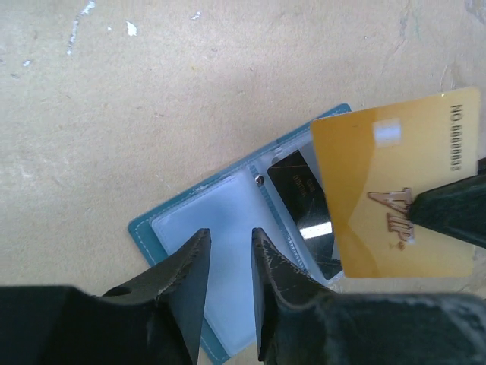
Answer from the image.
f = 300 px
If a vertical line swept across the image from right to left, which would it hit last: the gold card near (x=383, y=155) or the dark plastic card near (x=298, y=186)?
the dark plastic card
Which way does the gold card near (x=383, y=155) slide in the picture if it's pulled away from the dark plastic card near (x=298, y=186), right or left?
right
